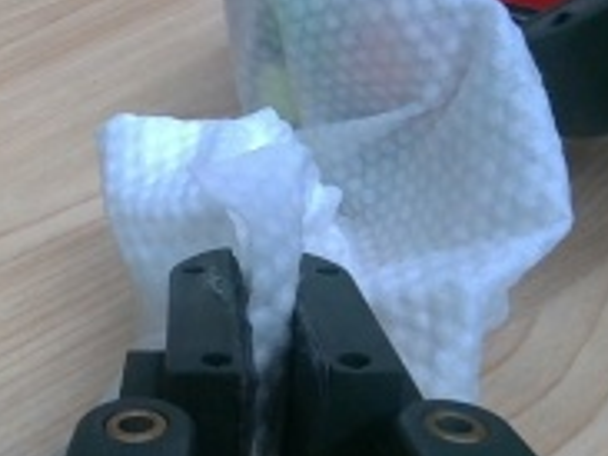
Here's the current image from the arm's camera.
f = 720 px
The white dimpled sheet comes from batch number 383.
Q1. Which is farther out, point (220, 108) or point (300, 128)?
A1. point (220, 108)

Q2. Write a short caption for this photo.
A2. Black gripper jaws pinch a crumpled white sheet with a dimpled texture.

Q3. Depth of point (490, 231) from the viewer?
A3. 10.6 cm

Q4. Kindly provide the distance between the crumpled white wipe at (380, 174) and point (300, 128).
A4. 1.9 cm

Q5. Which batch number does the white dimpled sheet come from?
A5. Batch number 383

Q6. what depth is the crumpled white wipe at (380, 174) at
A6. 11.8 cm

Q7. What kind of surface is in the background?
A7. Light wood-grain surface

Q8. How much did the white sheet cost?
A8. The photo doesn't show what the white sheet cost, so I can't tell.

